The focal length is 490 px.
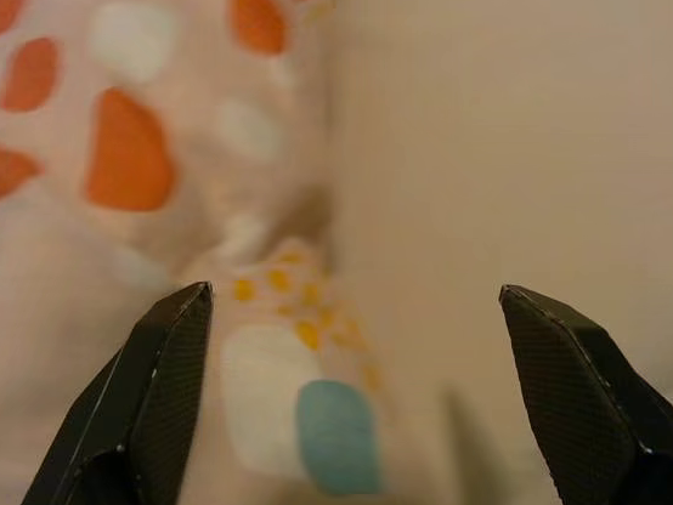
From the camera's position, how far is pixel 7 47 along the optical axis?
15.3 cm

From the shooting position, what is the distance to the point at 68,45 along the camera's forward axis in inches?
6.07

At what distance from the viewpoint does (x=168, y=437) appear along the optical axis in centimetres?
8.1

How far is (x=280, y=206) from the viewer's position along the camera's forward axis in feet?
0.603

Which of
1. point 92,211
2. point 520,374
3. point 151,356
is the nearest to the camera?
point 151,356

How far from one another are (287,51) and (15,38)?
0.096m

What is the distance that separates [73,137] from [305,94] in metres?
0.100

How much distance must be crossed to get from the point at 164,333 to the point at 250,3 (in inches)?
5.91

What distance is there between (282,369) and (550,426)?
0.084m

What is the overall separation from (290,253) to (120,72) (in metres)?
0.086

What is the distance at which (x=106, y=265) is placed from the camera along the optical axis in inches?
5.13

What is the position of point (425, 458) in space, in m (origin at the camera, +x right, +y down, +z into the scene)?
(0.032, 0.075, 0.183)

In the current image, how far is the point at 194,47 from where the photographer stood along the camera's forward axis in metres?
0.172

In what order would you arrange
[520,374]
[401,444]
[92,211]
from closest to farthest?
[520,374]
[92,211]
[401,444]

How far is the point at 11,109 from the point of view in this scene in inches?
5.66

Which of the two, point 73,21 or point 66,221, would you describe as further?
point 73,21

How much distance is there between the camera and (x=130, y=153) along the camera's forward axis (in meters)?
0.145

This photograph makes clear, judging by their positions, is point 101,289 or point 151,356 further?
point 101,289

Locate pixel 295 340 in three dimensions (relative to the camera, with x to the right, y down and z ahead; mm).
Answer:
(-14, 30, 168)

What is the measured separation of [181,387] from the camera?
0.089 meters

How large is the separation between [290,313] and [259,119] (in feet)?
0.238

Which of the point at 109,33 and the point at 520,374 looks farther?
the point at 109,33

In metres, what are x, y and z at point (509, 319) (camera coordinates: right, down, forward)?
(0.039, 0.015, 0.114)
